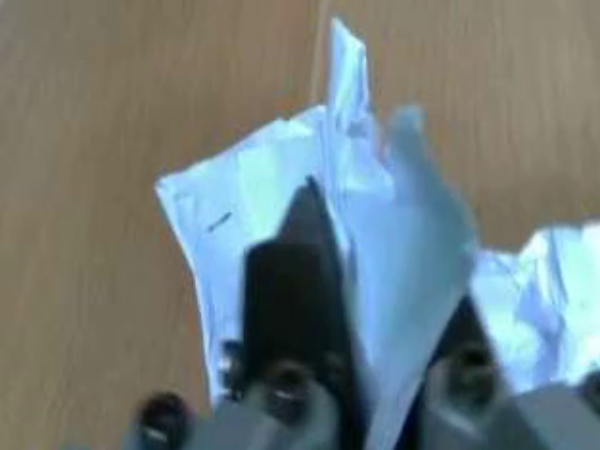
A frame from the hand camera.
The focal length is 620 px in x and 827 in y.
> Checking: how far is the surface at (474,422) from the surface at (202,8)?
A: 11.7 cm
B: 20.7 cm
B
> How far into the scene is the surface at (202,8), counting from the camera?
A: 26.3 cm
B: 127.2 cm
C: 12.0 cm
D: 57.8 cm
A
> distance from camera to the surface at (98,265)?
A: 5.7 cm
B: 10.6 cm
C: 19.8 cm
C
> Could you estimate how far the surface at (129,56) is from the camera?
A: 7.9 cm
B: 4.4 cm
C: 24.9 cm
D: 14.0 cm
C
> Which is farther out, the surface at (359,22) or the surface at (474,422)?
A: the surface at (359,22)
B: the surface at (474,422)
A
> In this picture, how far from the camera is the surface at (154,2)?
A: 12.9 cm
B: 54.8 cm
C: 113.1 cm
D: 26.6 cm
D
